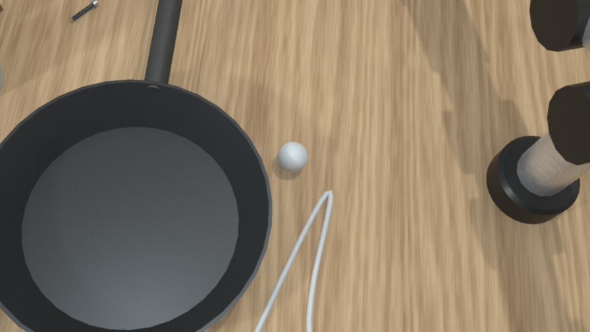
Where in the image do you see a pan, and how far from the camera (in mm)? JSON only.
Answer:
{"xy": [130, 206], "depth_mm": 568}

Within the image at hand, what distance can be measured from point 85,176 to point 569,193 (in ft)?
1.448

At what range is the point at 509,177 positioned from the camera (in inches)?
23.15

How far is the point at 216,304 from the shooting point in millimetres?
520

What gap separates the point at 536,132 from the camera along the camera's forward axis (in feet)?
2.136

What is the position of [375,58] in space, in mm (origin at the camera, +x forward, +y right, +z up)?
(663, 83, 111)

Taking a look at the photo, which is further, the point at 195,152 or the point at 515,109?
the point at 515,109

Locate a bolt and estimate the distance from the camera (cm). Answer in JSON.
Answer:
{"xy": [85, 10], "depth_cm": 63.8}

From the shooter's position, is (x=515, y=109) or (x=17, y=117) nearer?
(x=17, y=117)

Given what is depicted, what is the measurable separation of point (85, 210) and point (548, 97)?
0.475 m

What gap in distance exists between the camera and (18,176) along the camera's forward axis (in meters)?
0.549

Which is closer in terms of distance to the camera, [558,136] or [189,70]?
[558,136]

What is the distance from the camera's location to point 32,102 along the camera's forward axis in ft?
1.968

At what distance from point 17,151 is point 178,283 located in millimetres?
177

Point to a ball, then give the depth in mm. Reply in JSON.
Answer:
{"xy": [292, 157], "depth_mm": 580}

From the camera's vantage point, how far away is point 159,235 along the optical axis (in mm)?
561

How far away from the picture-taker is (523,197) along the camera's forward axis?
0.582 m

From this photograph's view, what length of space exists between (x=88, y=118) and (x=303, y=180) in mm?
204

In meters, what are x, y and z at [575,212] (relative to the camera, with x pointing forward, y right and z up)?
(0.621, 0.272, -0.045)

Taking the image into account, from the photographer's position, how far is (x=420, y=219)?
1.967ft
